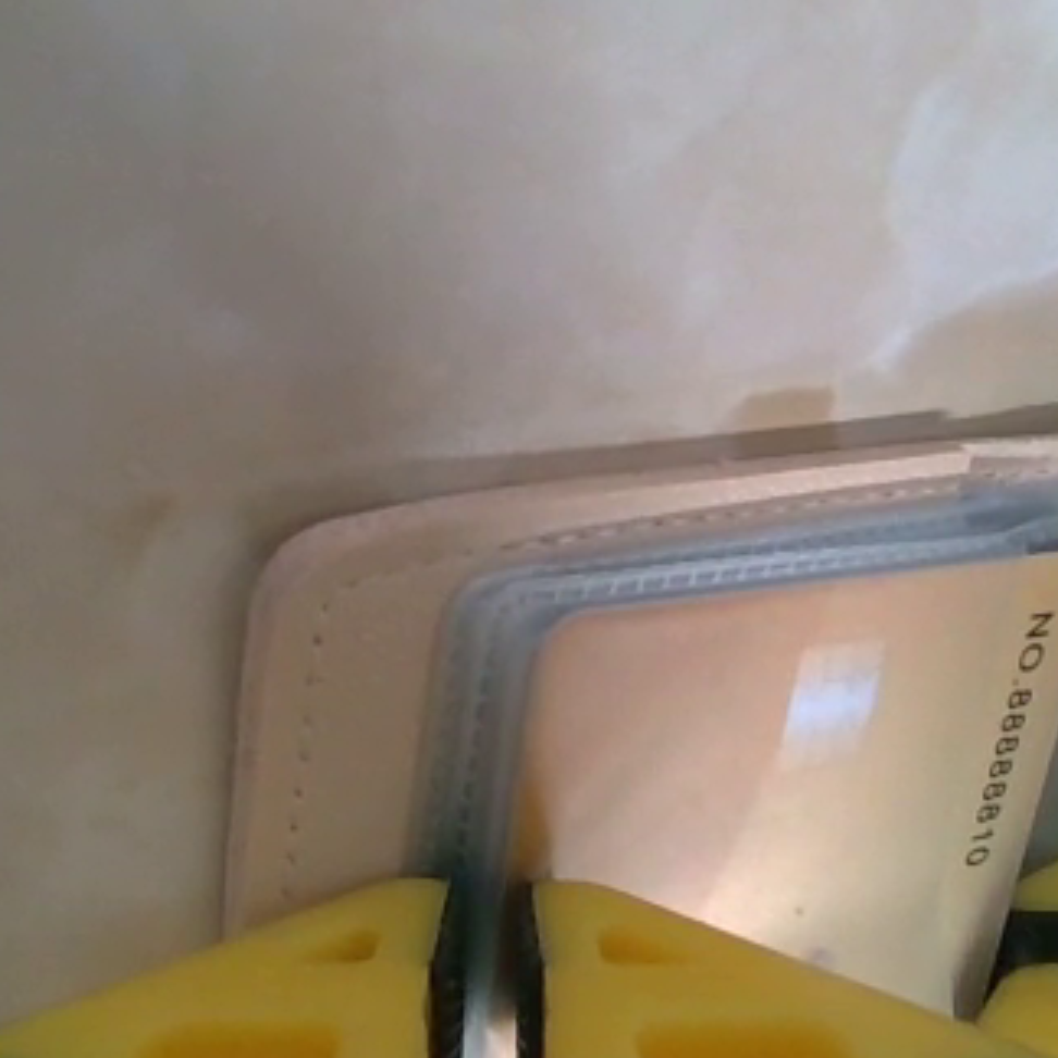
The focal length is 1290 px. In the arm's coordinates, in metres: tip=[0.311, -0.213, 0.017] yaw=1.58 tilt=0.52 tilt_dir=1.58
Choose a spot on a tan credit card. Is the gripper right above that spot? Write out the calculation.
Tan credit card: pixel (795, 755)
Going straight down, the gripper lands at: (489, 940)
Error right in the image ≈ 0.024 m
Error up in the image ≈ 0.010 m
Image right, in the arm's axes = (cos(yaw), sin(yaw)) = (cos(1.58), sin(1.58)) = (-0.009, 1.000)
Image up, in the arm's axes = (-sin(yaw), cos(yaw)) = (-1.000, -0.009)
Move = error right × image right + error up × image up = 0.024 × (-0.009, 1.000) + 0.010 × (-1.000, -0.009) = (-0.010, 0.024) m
Target = tip + move = (0.311, -0.213) + (-0.010, 0.024) = (0.301, -0.189) m
Length of the move = √((-0.010)² + 0.024²) = 0.026 m
Lined up (within 0.02 m)? 0.026 ≥ 0.02, so no
